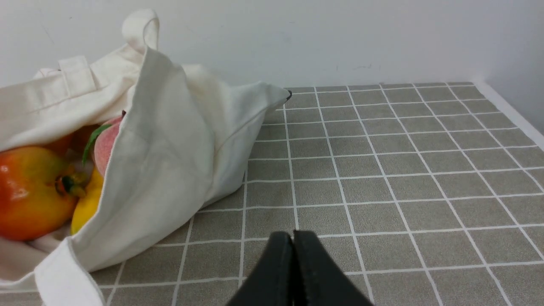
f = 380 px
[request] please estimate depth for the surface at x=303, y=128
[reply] 48.3 centimetres
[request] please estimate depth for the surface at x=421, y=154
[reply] 42.5 centimetres
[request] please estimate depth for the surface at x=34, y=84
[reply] 33.8 centimetres
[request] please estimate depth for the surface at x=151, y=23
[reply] 30.1 centimetres
